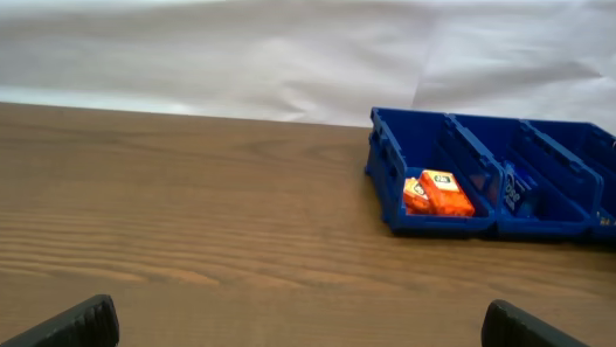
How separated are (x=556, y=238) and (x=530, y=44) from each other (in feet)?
0.962

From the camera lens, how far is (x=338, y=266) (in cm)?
34.8

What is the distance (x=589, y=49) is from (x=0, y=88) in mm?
882

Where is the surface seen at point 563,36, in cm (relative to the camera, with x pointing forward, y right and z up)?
(55.2, 36.2, 19.3)

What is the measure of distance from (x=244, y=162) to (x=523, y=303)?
33.7 cm

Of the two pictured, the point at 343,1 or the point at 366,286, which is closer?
the point at 366,286

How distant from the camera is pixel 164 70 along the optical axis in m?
0.554

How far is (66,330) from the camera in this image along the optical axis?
0.078m

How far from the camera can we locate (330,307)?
12.08 inches

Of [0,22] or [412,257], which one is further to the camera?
[0,22]

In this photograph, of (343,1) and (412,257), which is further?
(343,1)

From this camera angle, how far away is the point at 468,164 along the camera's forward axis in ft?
1.355

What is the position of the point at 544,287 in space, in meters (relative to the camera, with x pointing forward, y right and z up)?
(0.353, 0.217, -0.106)

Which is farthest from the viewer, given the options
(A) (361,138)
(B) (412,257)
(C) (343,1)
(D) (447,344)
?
(A) (361,138)

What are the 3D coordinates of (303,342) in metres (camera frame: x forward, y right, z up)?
(0.276, -0.004, -0.125)

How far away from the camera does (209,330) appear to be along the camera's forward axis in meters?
0.276

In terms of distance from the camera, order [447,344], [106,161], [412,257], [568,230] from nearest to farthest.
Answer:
[447,344] → [412,257] → [568,230] → [106,161]

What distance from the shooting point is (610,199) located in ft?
1.472

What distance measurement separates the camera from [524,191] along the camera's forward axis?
43.2 cm

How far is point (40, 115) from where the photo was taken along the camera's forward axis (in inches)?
21.70

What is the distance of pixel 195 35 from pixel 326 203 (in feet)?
1.005

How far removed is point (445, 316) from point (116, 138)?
0.458m

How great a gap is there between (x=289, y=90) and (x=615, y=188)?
1.397 ft
